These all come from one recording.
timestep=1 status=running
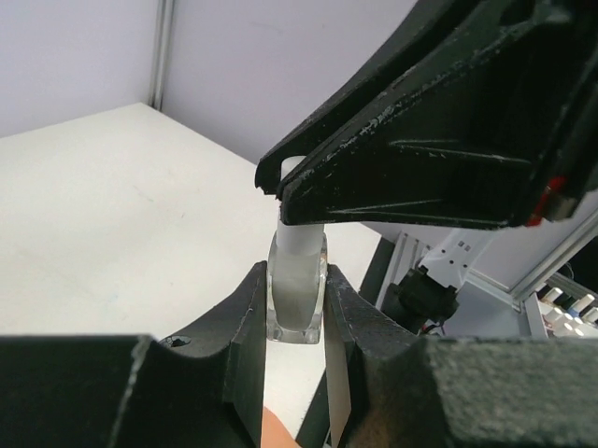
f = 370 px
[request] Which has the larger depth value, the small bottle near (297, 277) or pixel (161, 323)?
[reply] Pixel (161, 323) is the farther one.
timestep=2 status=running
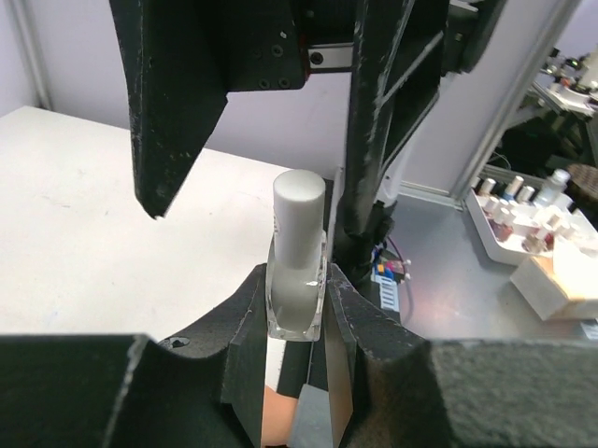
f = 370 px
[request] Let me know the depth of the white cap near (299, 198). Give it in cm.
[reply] It's about 10.8 cm away.
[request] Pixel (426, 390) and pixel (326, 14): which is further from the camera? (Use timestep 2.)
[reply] pixel (326, 14)
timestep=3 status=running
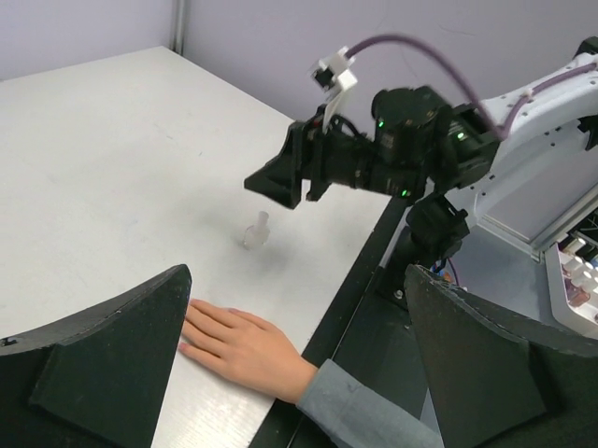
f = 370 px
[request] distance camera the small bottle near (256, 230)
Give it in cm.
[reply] About 54.6 cm from the camera.
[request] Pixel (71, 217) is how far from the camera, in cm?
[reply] Its depth is about 49.9 cm.
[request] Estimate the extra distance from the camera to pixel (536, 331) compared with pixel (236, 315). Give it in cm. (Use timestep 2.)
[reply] Depth difference is 51.2 cm.
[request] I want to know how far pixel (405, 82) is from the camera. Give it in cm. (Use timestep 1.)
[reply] It's roughly 10.2 cm from the lens.
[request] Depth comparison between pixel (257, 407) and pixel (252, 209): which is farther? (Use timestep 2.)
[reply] Pixel (252, 209) is deeper.
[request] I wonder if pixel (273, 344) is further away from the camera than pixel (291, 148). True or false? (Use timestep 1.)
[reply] true
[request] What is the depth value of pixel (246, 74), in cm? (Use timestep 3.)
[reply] Its depth is about 92.9 cm.
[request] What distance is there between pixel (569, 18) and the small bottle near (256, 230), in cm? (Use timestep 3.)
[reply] They're about 62.5 cm apart.
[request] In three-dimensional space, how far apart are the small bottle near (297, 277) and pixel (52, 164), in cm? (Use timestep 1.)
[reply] I'd say 69.4 cm.
